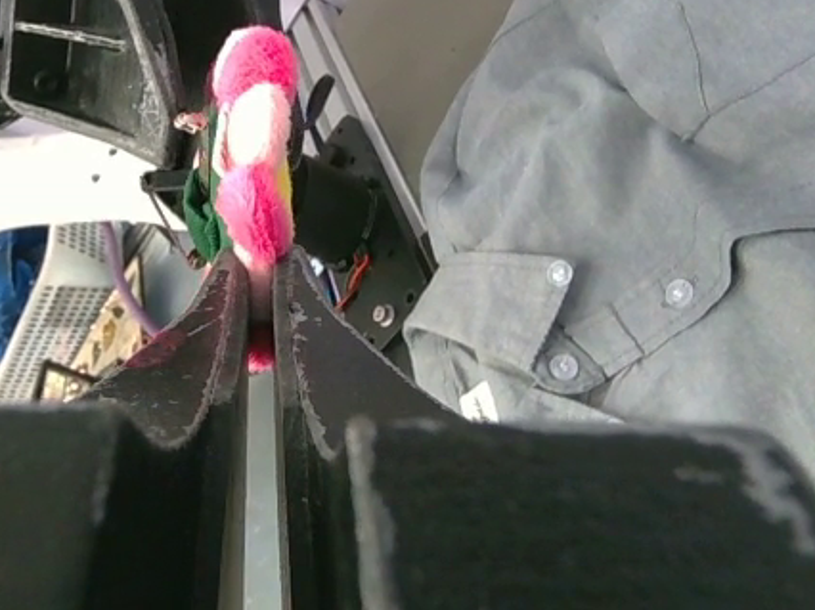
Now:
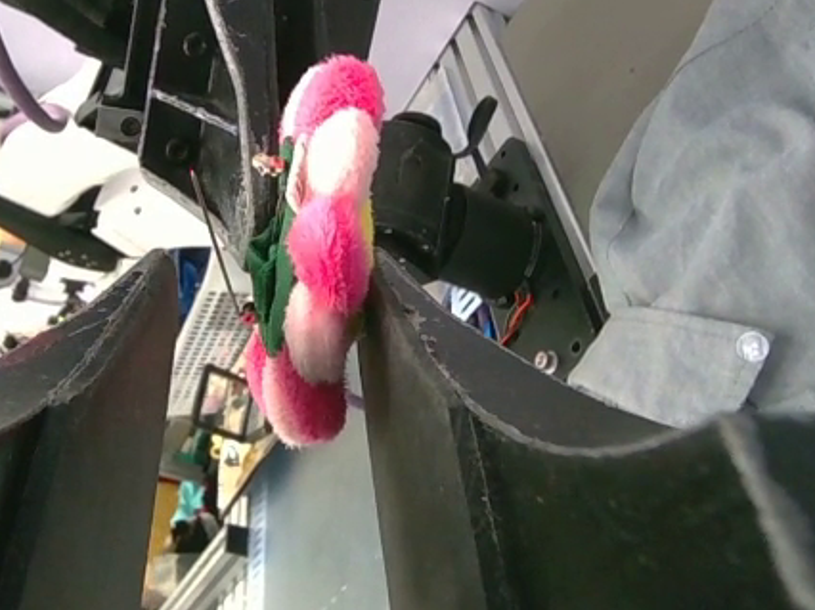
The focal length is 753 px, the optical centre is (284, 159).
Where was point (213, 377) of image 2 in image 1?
[50, 376]
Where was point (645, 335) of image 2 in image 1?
[471, 275]
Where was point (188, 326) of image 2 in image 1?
[23, 324]
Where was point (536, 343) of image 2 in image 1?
[374, 298]
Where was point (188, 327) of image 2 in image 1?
[23, 326]
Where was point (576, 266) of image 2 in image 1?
[408, 227]
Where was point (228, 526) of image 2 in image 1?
hidden
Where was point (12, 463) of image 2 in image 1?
on the gripper
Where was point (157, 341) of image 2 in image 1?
on the gripper
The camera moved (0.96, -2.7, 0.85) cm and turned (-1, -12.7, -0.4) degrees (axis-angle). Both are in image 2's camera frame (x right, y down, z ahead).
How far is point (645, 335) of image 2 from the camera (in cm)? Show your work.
Same point in image 1: (471, 275)
Lens distortion: small
Without the rotation = (471, 275) rotated by (1, 12.7, 0.4) degrees = (660, 273)
Parallax in y = 273 - 335 = -62 px
Pixels from centre = 273 - 159 = 114 px
Depth = (focal length × move down - pixels from centre × move ahead) / parallax = (753 × (-2.7) - 114 × 0.85) / (-62) = (-2033.1 - 96.9) / (-62) = -2130 / (-62) = 34.4 cm
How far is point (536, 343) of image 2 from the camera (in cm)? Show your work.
Same point in image 1: (374, 298)
Lens distortion: small
Without the rotation = (374, 298) rotated by (1, 12.7, 0.4) degrees = (549, 293)
Parallax in y = 293 - 343 = -50 px
Pixels from centre = 293 - 159 = 134 px
Depth = (focal length × move down - pixels from centre × move ahead) / parallax = (753 × (-2.7) - 134 × 0.85) / (-50) = (-2033.1 - 113.9) / (-50) = -2147 / (-50) = 42.9 cm
